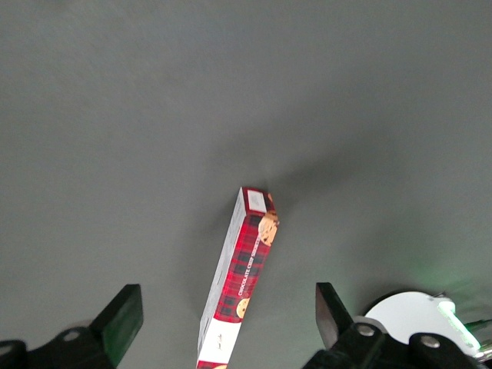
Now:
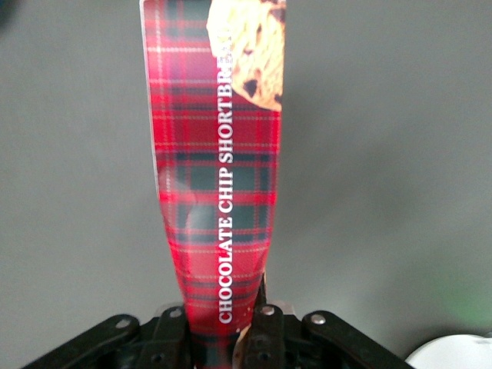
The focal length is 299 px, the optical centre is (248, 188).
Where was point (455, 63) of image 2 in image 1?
[442, 101]
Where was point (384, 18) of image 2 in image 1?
[401, 58]
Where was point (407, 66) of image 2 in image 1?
[409, 97]
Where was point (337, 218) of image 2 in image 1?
[332, 197]
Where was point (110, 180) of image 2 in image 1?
[174, 140]
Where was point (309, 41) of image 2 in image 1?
[343, 65]
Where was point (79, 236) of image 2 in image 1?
[142, 177]
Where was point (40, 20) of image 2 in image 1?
[148, 10]
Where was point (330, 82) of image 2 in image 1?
[351, 98]
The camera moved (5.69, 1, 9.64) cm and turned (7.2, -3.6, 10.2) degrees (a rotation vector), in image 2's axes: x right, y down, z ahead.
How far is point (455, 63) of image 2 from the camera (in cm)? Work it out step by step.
Same point in image 1: (442, 101)
Lens distortion: small
With the camera's turn undone = (442, 101) rotated by (-7.2, 3.6, -10.2) degrees = (447, 103)
Disparity in y = 103 - 63 = 40 px
Pixels from centre = 103 - 188 = -85 px
Depth = (focal length * move down - pixels from centre * move ahead) / disparity = (299 * 1 - (-85) * 9.64) / 40 = (299 - (-819.4)) / 40 = 1118.4 / 40 = 28.0 cm
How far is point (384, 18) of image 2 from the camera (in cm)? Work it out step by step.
Same point in image 1: (401, 58)
Lens distortion: small
With the camera's turn undone = (401, 58) rotated by (-7.2, 3.6, -10.2) degrees = (395, 71)
Disparity in y = 71 - 18 = 53 px
Pixels from centre = 71 - 188 = -117 px
Depth = (focal length * move down - pixels from centre * move ahead) / disparity = (299 * 1 - (-117) * 9.64) / 53 = (299 - (-1127.88)) / 53 = 1426.88 / 53 = 26.9 cm
